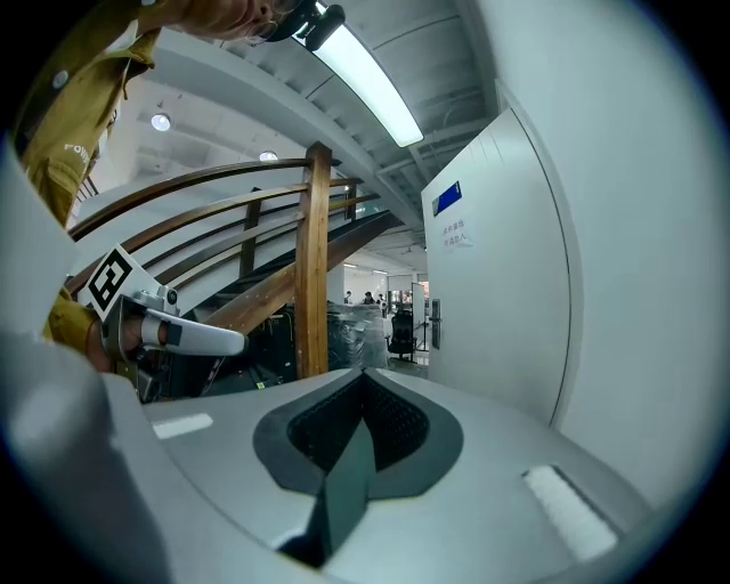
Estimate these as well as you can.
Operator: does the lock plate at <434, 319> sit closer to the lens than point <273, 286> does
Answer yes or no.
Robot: no
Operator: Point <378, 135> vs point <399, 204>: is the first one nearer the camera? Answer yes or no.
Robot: yes
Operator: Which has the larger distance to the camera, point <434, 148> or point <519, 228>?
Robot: point <434, 148>
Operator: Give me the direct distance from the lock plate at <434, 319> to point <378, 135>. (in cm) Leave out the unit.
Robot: 158.7
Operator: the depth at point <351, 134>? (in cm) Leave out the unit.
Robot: 118.2
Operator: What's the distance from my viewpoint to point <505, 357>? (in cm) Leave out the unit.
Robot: 59.5
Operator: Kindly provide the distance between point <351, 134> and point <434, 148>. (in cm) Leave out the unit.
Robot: 70.2
